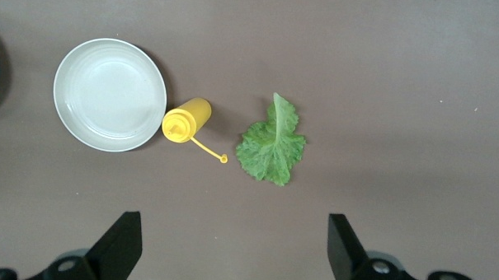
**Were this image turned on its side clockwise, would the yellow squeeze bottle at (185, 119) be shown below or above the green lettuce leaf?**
Above.

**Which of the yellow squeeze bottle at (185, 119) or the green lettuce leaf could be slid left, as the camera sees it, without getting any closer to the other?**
The yellow squeeze bottle.

